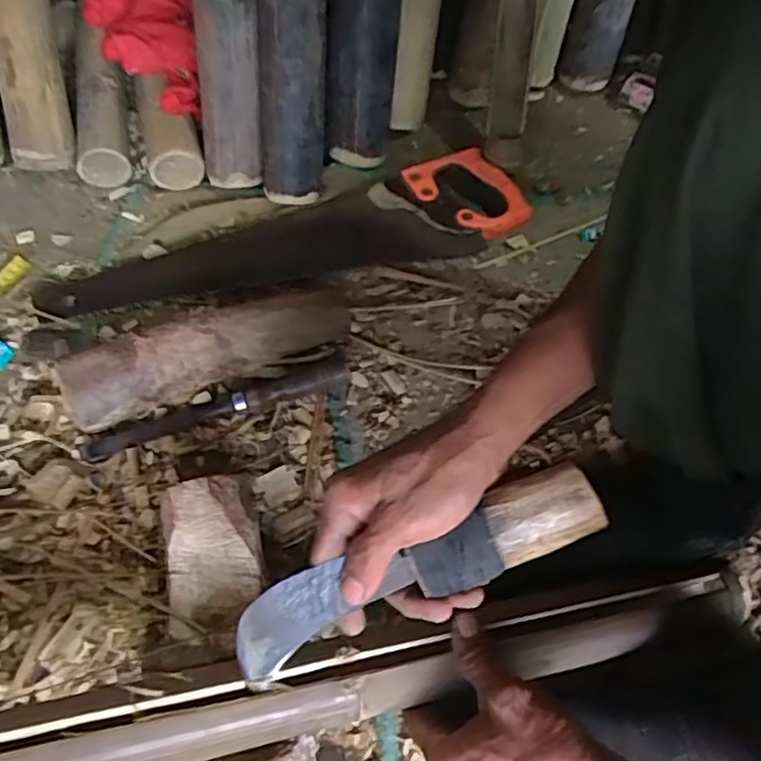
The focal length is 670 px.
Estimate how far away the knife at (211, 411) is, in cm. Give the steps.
Opposite edges: (81, 457), (347, 365)
True size across the view ≈ 25.2 cm
Size in the image = sqrt((347 - 81)^2 + (457 - 365)^2) = 281 px
Depth = focal length * true size / size in the image = 670 * 25.2 / 281 = 60.1 cm
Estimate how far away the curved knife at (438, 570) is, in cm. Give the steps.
Opposite edges: (237, 654), (591, 485)
True size across the view ≈ 23.3 cm
Size in the image = sqrt((591 - 237)^2 + (654 - 485)^2) = 392 px
Depth = focal length * true size / size in the image = 670 * 23.3 / 392 = 39.8 cm
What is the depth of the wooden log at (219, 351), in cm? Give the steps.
Opposite edges: (62, 399), (346, 303)
True size across the view ≈ 26.7 cm
Size in the image = sqrt((346 - 62)^2 + (399 - 303)^2) = 300 px
Depth = focal length * true size / size in the image = 670 * 26.7 / 300 = 59.6 cm
